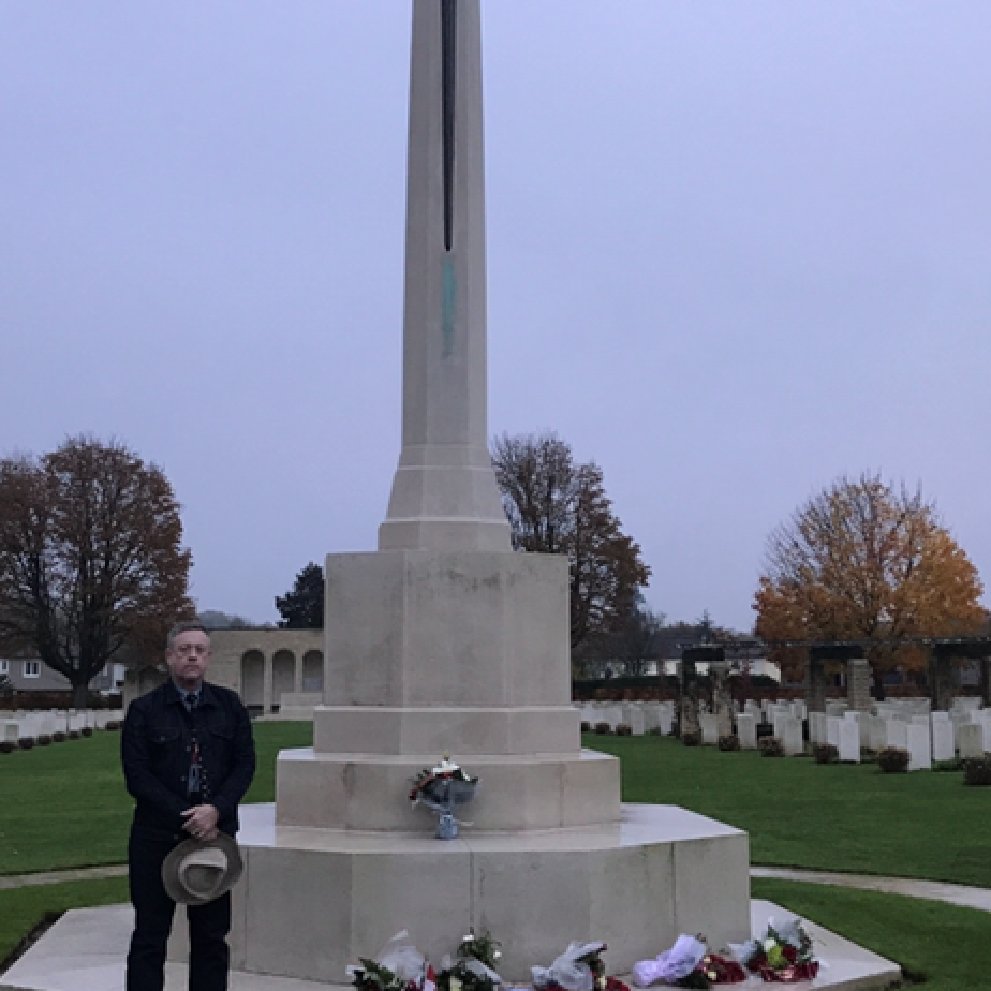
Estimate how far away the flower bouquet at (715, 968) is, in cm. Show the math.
Endpoints: (676, 986), (745, 970)
Real span ≈ 34.2 cm
Span in the image = √((745 − 676)² + (986 − 970)²) = 71 px
Focal length ≈ 1280 px
Depth = focal length × real span / span in the image = 1280 × 34.2 / 71 = 616.6 cm
